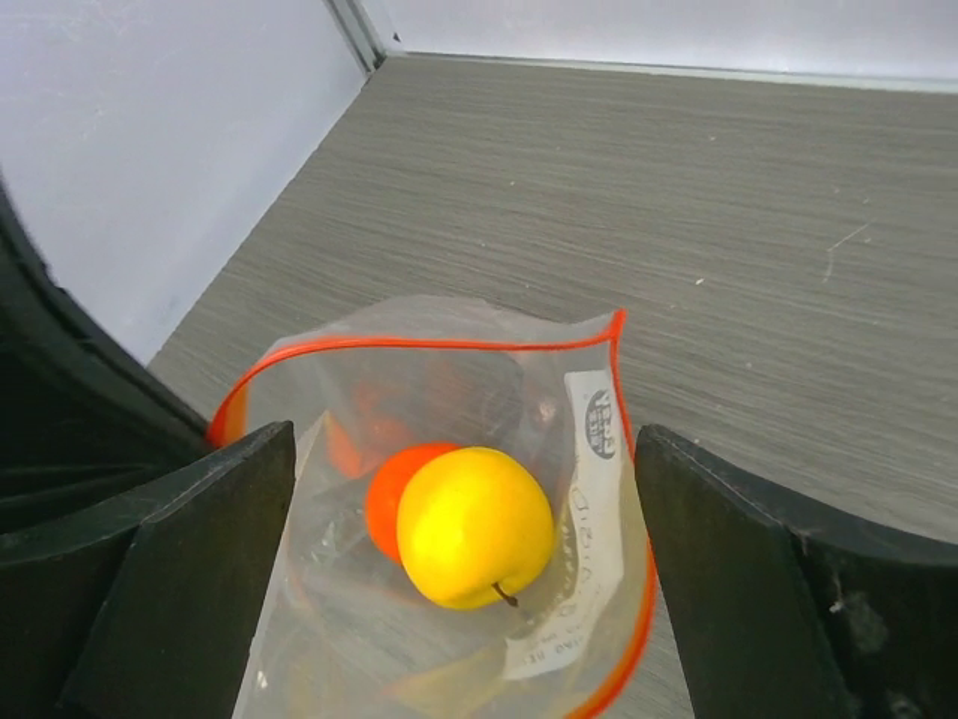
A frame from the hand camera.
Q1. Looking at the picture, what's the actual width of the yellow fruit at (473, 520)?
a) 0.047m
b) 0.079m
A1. b

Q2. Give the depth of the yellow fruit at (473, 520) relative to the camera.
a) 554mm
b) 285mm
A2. b

